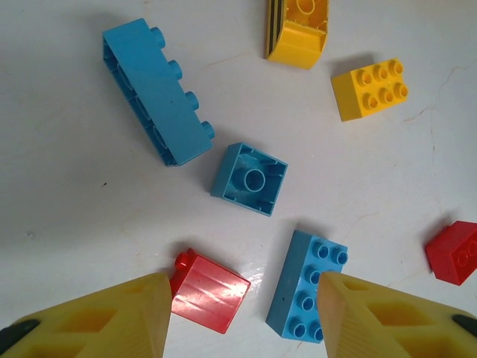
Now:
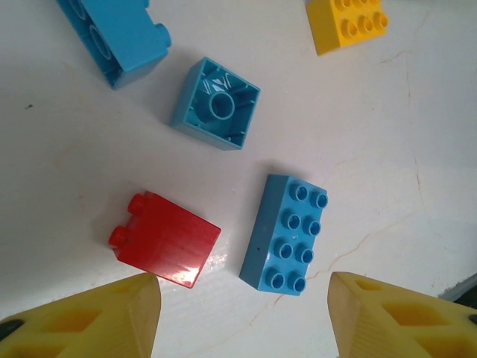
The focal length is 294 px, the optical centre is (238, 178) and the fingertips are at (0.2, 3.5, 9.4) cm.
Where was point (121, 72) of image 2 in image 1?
[175, 163]
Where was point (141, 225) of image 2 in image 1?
[184, 279]
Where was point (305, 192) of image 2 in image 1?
[327, 250]
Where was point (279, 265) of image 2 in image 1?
[302, 315]
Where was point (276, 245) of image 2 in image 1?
[299, 297]
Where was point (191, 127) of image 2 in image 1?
[228, 201]
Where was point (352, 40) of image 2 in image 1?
[373, 111]
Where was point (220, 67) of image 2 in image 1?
[254, 149]
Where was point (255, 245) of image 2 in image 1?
[280, 295]
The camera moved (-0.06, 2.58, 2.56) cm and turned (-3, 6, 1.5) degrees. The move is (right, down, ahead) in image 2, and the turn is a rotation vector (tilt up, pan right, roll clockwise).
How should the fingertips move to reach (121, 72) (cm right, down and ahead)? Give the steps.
Match in image 1: (175, 163)
Lens distortion: small
Corrected for the turn = (175, 163) rotated by (3, -6, -1.5) degrees = (141, 149)
Shift in y = 149 - 72 = 77 px
Pixels from centre = 149 - 178 = -29 px
Depth = (focal length × move down - pixels from centre × move ahead) / shift = (294 × 2.58 - (-29) × 2.56) / 77 = (758.52 - (-74.24)) / 77 = 832.76 / 77 = 10.8 cm
Right of the camera = (x - centre x) × depth / focal length = (121 - 238) × 10.8 / 294 = -4.3 cm
Down from the camera = (y - centre y) × depth / focal length = (72 - 178) × 10.8 / 294 = -3.9 cm
From the fingertips = (right, down, depth) - fingertips = (-4.3, -3.9, 10.8) - (0.2, 3.5, 9.4) = (-4.5, -7.4, 1.4) cm
If I closed now, would that point be between the fingertips? no
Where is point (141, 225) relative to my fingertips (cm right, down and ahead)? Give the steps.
Match in image 1: (184, 279)
Lens distortion: small
Corrected for the turn = (184, 279) rotated by (3, -6, -1.5) degrees = (155, 266)
Shift in y = 266 - 225 = 41 px
Pixels from centre = 266 - 178 = 88 px
Depth = (focal length × move down - pixels from centre × move ahead) / shift = (294 × 2.58 - 88 × 2.56) / 41 = (758.52 - 225.28) / 41 = 533.24 / 41 = 13.0 cm
Right of the camera = (x - centre x) × depth / focal length = (141 - 238) × 13.0 / 294 = -4.3 cm
Down from the camera = (y - centre y) × depth / focal length = (225 - 178) × 13.0 / 294 = 2.1 cm
From the fingertips = (right, down, depth) - fingertips = (-4.3, 2.1, 13.0) - (0.2, 3.5, 9.4) = (-4.5, -1.4, 3.6) cm
If I closed now, would that point be between the fingertips? no
